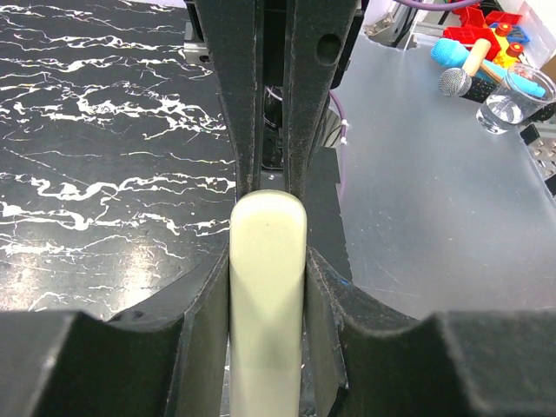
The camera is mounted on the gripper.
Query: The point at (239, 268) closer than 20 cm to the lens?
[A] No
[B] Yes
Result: B
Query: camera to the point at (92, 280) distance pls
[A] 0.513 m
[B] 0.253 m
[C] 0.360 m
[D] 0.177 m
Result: C
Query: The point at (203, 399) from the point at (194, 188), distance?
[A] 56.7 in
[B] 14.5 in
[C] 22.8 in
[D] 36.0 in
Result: B
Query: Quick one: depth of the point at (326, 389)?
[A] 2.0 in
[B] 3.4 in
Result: B
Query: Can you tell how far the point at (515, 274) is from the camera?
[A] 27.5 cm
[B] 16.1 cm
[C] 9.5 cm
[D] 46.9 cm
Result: D
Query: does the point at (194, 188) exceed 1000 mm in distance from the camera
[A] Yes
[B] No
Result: B
